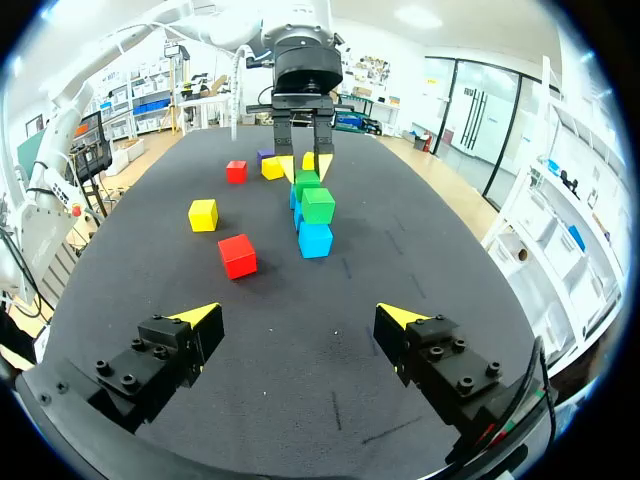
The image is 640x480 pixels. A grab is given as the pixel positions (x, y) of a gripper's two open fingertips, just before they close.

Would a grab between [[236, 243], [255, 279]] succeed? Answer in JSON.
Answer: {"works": true}

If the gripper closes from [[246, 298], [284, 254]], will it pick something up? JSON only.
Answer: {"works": false, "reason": "misses"}

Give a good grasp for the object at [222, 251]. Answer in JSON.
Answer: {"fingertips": [[214, 270], [261, 254]]}

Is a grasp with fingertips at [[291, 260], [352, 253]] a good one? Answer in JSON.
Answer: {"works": false, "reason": "misses"}

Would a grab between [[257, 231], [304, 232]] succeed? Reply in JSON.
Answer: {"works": false, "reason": "finger_hits_object"}

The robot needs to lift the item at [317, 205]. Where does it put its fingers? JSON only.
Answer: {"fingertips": [[290, 224], [338, 222]]}

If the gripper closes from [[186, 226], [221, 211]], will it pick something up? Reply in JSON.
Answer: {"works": true}

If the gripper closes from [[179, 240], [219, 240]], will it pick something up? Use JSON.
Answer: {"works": false, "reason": "misses"}

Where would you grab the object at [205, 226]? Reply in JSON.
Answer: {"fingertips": [[187, 221], [223, 220]]}

